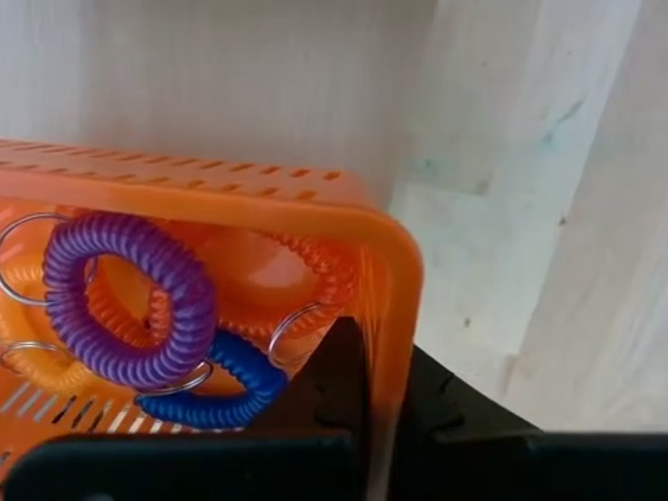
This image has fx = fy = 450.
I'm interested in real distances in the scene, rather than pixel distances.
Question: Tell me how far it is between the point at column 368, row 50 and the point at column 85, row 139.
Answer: About 19.7 cm

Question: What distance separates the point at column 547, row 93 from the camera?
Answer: About 25.2 cm

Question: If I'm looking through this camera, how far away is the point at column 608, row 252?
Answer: About 27.4 cm

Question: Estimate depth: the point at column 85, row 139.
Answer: About 29.9 cm

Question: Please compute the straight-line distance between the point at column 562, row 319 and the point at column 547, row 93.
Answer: About 13.8 cm

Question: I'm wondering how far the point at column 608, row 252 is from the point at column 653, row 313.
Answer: About 5.0 cm

